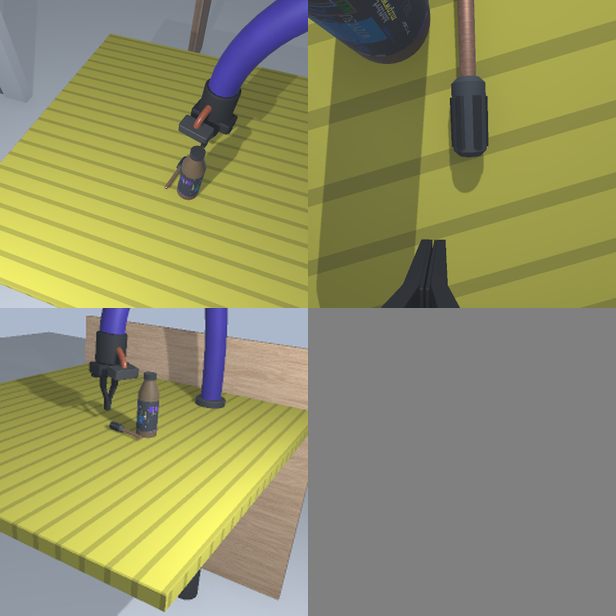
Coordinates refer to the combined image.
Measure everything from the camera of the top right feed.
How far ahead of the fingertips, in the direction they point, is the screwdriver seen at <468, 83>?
The remaining forward travel before the fingers are even with the screwdriver seen at <468, 83> is 1.3 centimetres.
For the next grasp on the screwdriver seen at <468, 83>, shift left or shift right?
Relative to the end effector, the screwdriver seen at <468, 83> falls on the right.
